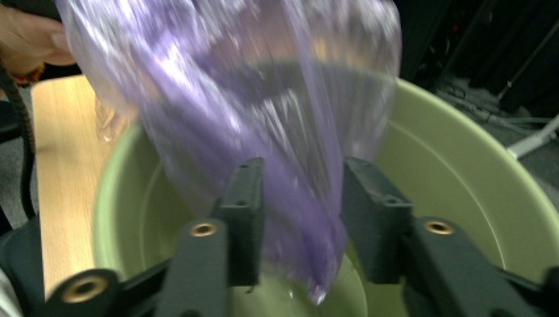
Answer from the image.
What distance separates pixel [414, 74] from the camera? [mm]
1565
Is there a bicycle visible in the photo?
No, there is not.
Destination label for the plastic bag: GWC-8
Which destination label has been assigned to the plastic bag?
The destination label assigned to the plastic bag is GWC-8.
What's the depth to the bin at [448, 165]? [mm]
192
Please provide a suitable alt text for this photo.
A translucent purple plastic bag hangs between gripper fingers over a pale green round container.
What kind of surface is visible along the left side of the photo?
A light wooden surface
